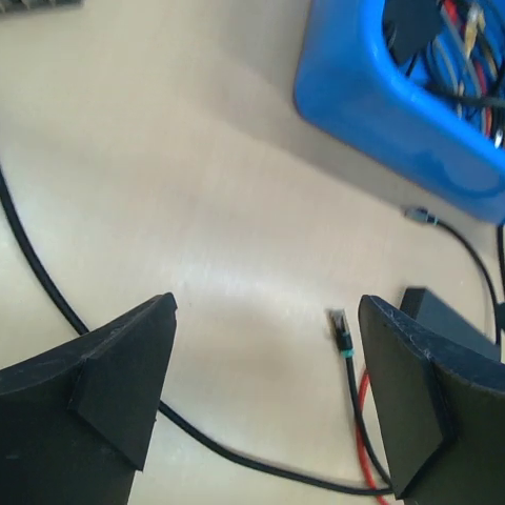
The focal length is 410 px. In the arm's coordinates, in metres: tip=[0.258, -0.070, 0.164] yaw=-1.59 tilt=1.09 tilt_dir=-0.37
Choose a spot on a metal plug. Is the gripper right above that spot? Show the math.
Metal plug: at (417, 216)
Where the gripper would land: (151, 300)
Offset right in the image ≈ 0.261 m
Offset up in the image ≈ 0.083 m
Image right, in the arm's axes = (cos(yaw), sin(yaw)) = (cos(-1.59), sin(-1.59)) = (-0.019, -1.000)
Image up, in the arm's axes = (-sin(yaw), cos(yaw)) = (1.000, -0.019)
Move = offset right × image right + offset up × image up = 0.261 × (-0.019, -1.000) + 0.083 × (1.000, -0.019) = (0.078, -0.263) m
Target = tip + move = (0.258, -0.070) + (0.078, -0.263) = (0.336, -0.333) m
Distance to move = √(0.078² + (-0.263)²) = 0.274 m
Lined up (within 0.02 m)? 0.274 ≥ 0.02, so no
